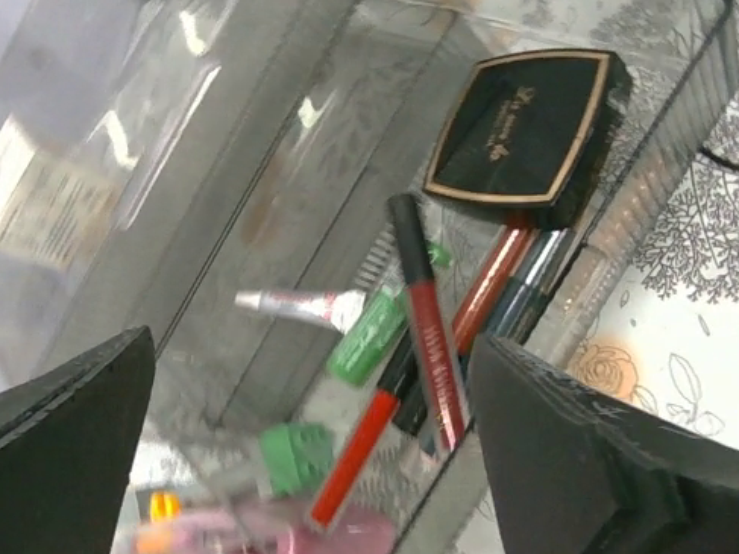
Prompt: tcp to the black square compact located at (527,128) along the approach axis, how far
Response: Close to 11.2 centimetres.

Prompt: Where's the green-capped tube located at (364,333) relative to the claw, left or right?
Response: The green-capped tube located at (364,333)? right.

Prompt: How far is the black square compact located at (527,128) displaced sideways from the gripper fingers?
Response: Something like 7.9 centimetres right.

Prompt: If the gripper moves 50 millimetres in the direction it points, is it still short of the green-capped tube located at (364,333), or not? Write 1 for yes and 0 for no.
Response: 1

